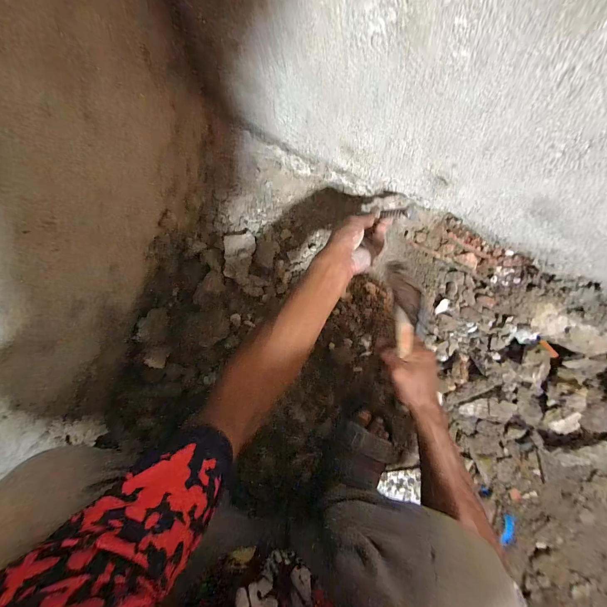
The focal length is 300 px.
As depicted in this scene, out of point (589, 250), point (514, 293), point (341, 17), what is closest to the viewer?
point (341, 17)

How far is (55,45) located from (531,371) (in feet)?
2.34

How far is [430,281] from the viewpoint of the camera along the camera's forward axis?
1.950 feet

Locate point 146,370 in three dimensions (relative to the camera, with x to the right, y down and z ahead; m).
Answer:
(-0.297, 0.127, 0.565)

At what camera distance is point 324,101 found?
30.8cm

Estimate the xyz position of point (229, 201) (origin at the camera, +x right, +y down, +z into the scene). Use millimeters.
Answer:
(-136, -187, 545)

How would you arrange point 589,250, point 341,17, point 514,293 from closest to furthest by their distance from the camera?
point 341,17 < point 589,250 < point 514,293

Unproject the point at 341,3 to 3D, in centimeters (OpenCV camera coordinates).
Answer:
(2.6, -20.4, 20.3)

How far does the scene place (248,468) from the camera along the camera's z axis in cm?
57.4

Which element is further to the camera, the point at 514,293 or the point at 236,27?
the point at 514,293

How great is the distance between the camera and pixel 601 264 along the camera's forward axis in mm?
364

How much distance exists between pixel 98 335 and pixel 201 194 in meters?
0.28

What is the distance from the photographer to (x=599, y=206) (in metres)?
0.27

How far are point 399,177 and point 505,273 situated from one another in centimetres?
32.9

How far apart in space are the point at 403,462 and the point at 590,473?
362mm

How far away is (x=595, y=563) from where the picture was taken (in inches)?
22.74

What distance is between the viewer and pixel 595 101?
0.623 feet

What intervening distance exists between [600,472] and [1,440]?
0.97m

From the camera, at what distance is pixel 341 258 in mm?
402

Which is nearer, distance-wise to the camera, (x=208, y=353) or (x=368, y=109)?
(x=368, y=109)

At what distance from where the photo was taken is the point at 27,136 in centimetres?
22.7

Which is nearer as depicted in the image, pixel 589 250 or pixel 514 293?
pixel 589 250

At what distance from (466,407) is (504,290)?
233 mm
